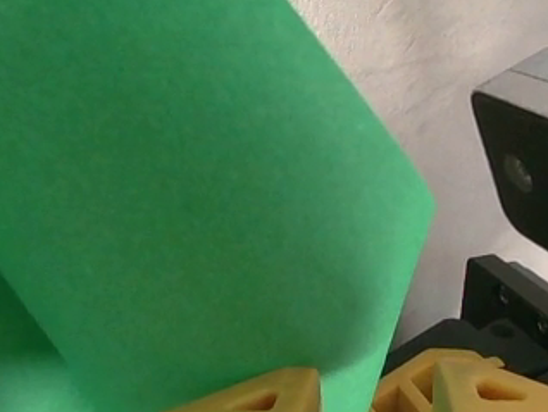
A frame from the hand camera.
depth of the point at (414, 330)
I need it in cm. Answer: I'd say 20.3 centimetres.
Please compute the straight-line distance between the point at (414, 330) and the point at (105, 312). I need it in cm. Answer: 12.7 centimetres
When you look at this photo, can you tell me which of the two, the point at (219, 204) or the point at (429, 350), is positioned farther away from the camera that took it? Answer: The point at (429, 350) sits farther back.
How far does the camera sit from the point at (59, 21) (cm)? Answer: Close to 7.9 centimetres.
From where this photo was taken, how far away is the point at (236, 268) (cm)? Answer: It's 9.3 centimetres away.
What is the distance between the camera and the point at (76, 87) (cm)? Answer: Around 8.2 centimetres.
